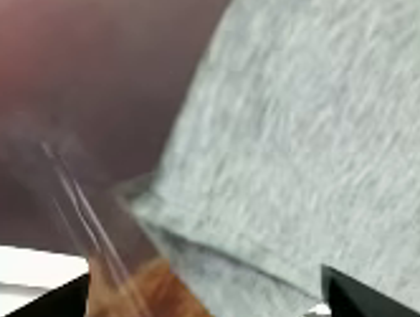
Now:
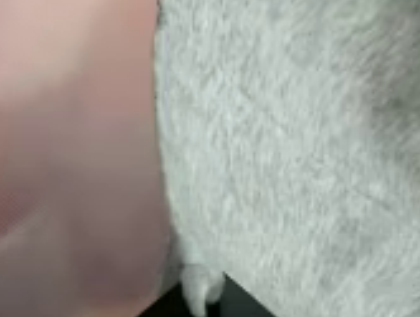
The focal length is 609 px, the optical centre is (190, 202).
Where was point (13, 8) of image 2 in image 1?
out of view
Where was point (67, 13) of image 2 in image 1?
out of view
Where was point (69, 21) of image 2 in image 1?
out of view
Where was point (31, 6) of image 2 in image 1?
out of view
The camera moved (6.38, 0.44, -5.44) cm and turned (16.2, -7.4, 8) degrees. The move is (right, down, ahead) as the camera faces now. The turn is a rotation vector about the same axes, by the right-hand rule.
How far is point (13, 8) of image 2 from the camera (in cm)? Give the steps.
Match in image 1: out of view, so can't triangulate
Estimated depth ≈ 18.6 cm
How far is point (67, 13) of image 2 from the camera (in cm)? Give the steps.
Match in image 1: out of view, so can't triangulate
Estimated depth ≈ 19.2 cm
